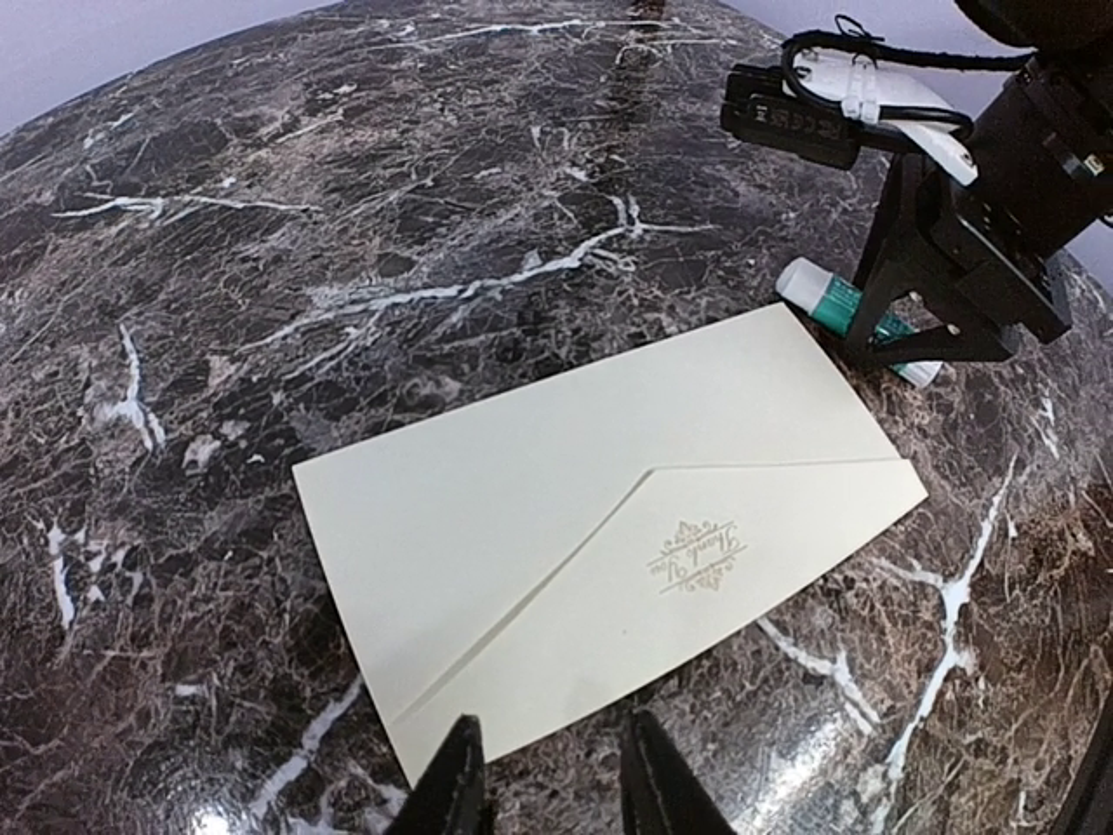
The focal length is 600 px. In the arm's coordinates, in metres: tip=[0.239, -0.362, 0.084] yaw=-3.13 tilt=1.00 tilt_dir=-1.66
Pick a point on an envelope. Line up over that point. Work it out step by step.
Envelope: pixel (539, 547)
Spot straight below the gripper: (518, 748)
Error right in the picture ≈ 0.007 m
Error up in the picture ≈ 0.063 m
Picture right, in the arm's axes = (cos(yaw), sin(yaw)) = (cos(-3.13), sin(-3.13)) = (-1.000, -0.012)
Picture up, in the arm's axes = (-sin(yaw), cos(yaw)) = (0.012, -1.000)
Move = error right * picture right + error up * picture up = 0.007 * (-1.000, -0.012) + 0.063 * (0.012, -1.000) = (-0.006, -0.063) m
Target = tip + move = (0.239, -0.362) + (-0.006, -0.063) = (0.233, -0.425) m
Length of the move = sqrt((-0.006)^2 + (-0.063)^2) = 0.063 m
Lined up to begin with (within 0.02 m)? 0.063 >= 0.02, so no
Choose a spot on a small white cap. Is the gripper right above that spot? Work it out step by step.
Small white cap: pixel (806, 279)
Spot straight below the gripper: (518, 748)
Error right in the picture ≈ 0.126 m
Error up in the picture ≈ 0.181 m
Picture right, in the arm's axes = (cos(yaw), sin(yaw)) = (cos(-3.13), sin(-3.13)) = (-1.000, -0.012)
Picture up, in the arm's axes = (-sin(yaw), cos(yaw)) = (0.012, -1.000)
Move = error right * picture right + error up * picture up = 0.126 * (-1.000, -0.012) + 0.181 * (0.012, -1.000) = (-0.124, -0.183) m
Target = tip + move = (0.239, -0.362) + (-0.124, -0.183) = (0.115, -0.545) m
Length of the move = sqrt((-0.124)^2 + (-0.183)^2) = 0.221 m
Lined up (within 0.02 m)? 0.221 >= 0.02, so no
